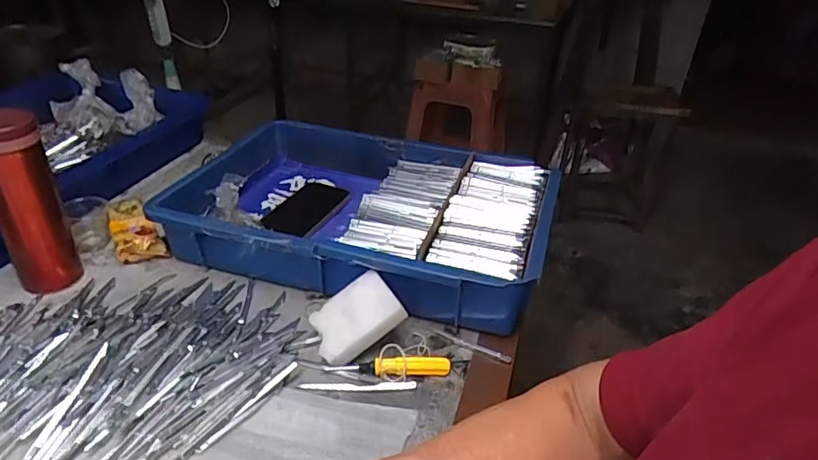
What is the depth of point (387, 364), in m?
0.495
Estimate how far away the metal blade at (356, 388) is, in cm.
48.9
